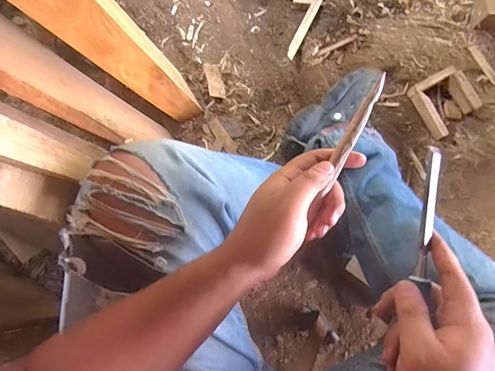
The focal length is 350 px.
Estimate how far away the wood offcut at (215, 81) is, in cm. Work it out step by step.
Edges: (210, 63), (219, 98)
True size ≈ 8.9 cm
Size in the image = √((219 − 210)² + (98 − 63)²) = 36 px
Depth = focal length × true size / size in the image = 350 × 8.9 / 36 = 86.5 cm
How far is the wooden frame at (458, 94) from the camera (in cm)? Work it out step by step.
Edges: (419, 116), (471, 84)
True size ≈ 15.2 cm
Size in the image = √((471 − 419)² + (116 − 84)²) = 61 px
Depth = focal length × true size / size in the image = 350 × 15.2 / 61 = 87.2 cm
